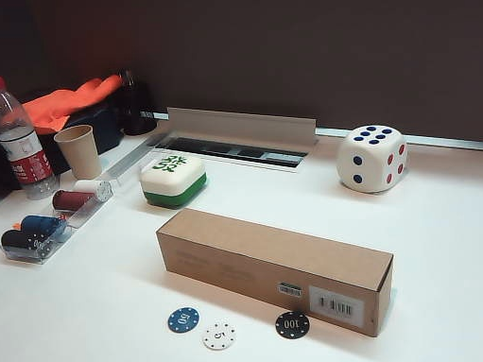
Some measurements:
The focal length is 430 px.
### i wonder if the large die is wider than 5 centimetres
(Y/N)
Y

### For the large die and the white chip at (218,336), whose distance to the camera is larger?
the large die

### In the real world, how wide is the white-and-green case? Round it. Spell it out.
twelve centimetres

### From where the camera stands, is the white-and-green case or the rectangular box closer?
the rectangular box

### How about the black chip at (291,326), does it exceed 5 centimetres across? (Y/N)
N

